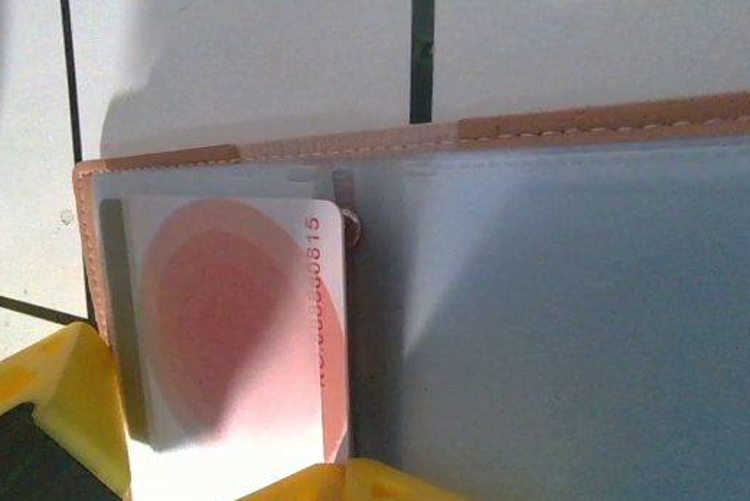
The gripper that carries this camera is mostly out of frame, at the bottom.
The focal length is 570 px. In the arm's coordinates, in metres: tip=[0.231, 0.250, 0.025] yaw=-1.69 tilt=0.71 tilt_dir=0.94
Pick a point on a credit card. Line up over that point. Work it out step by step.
Credit card: at (238, 295)
Where the gripper would land: (375, 470)
Error right in the image ≈ -0.025 m
Error up in the image ≈ 0.030 m
Image right, in the arm's axes = (cos(yaw), sin(yaw)) = (cos(-1.69), sin(-1.69)) = (-0.119, -0.993)
Image up, in the arm's axes = (-sin(yaw), cos(yaw)) = (0.993, -0.119)
Move = error right · image right + error up · image up = -0.025 · (-0.119, -0.993) + 0.030 · (0.993, -0.119) = (0.033, 0.021) m
Goal = tip + move = (0.231, 0.250) + (0.033, 0.021) = (0.264, 0.271) m
Distance to move = √(0.033² + 0.021²) = 0.039 m
Already lined up (within 0.02 m)? 0.039 ≥ 0.02, so no
